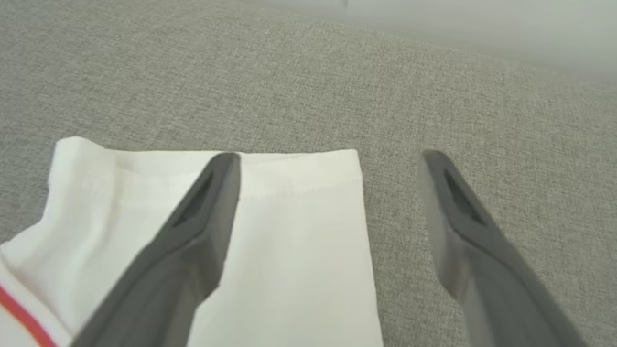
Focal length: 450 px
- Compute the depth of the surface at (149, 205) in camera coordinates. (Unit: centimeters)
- I'd say 18.8cm.
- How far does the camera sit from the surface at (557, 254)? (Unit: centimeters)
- Its depth is about 18.4cm.
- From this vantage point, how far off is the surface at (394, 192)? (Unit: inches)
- Looks like 7.7in.
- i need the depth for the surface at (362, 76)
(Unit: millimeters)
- Approximately 232mm.
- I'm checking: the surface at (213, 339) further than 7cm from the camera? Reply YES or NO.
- YES
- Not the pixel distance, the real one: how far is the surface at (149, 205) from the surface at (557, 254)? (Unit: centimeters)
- Best guess: 16.7cm.
